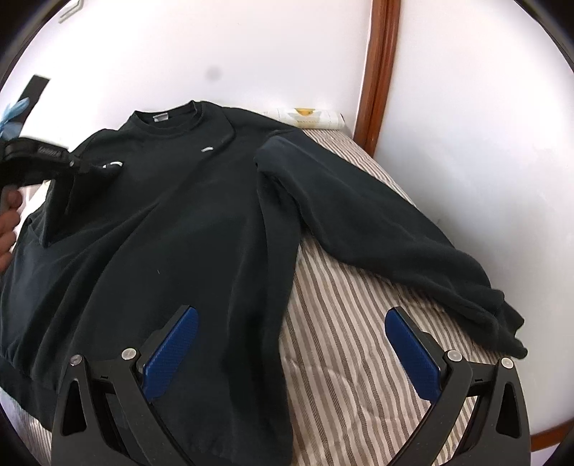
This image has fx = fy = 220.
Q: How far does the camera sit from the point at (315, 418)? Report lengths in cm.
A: About 12.9 centimeters.
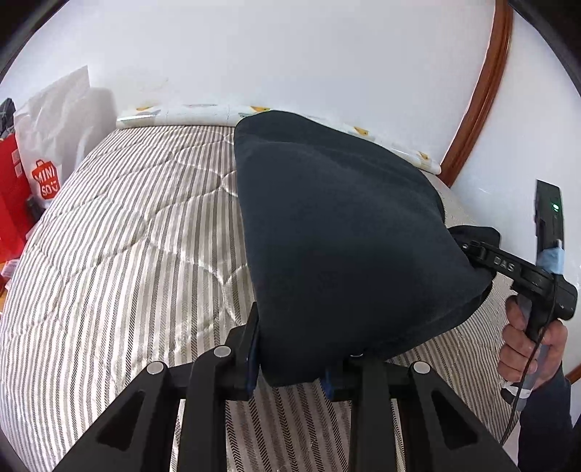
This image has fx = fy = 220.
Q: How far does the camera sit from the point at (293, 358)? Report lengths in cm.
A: About 8.6 centimeters.
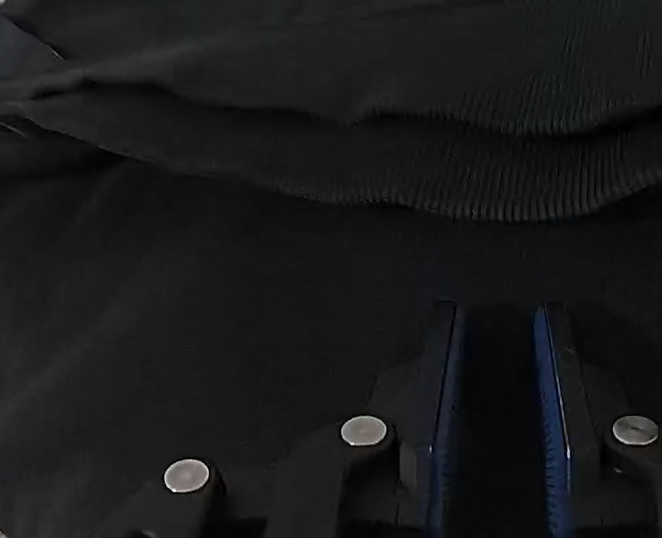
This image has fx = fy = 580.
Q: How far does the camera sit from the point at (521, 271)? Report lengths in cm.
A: About 14.8 centimeters.
